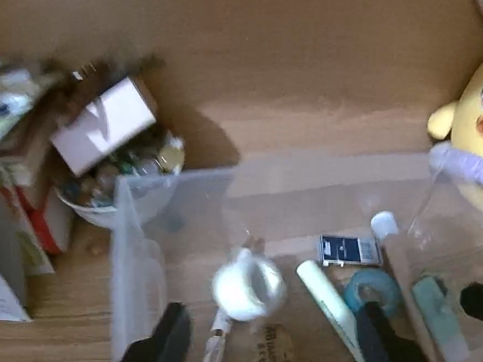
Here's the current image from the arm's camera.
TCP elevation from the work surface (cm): 9
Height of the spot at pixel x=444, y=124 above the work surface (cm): 5
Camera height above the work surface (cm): 21
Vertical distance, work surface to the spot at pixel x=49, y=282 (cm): 0
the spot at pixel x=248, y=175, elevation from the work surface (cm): 7
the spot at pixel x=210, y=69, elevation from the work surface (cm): 10
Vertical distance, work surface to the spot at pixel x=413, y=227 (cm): 0
